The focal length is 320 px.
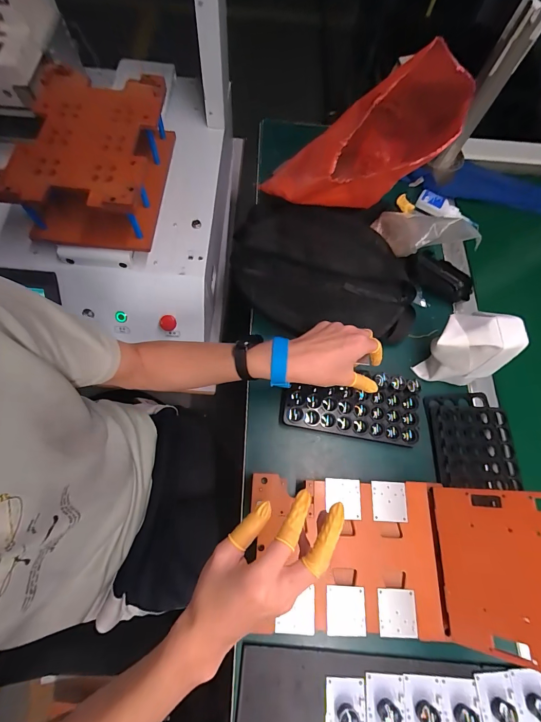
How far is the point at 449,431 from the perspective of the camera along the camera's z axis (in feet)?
1.59

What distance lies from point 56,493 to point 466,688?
51.0 cm

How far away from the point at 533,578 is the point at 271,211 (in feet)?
1.95

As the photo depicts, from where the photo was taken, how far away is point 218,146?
0.70 m

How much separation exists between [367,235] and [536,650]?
21.36 inches

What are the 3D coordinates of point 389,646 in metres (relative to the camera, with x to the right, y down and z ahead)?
(0.143, 0.344, 0.395)

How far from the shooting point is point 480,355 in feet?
1.43

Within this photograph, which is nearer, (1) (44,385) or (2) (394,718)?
(1) (44,385)

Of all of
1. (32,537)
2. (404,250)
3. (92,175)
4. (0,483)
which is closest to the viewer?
(0,483)

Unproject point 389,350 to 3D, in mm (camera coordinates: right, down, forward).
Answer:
(188, -16, 521)

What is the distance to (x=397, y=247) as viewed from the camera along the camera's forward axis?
1.823 feet

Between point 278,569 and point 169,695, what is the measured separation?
15.2cm

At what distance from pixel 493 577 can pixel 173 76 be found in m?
1.05

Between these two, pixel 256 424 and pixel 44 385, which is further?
pixel 256 424

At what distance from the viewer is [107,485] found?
1.400ft

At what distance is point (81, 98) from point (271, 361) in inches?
19.79

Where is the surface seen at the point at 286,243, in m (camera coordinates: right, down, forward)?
(0.026, -0.190, 0.526)

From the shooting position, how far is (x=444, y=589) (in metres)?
0.39

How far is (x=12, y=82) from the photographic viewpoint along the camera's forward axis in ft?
1.62

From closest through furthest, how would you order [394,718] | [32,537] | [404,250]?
1. [32,537]
2. [394,718]
3. [404,250]

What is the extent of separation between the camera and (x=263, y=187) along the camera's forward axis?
1.944ft

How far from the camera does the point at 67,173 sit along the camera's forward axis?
452mm

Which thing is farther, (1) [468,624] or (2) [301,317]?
(2) [301,317]
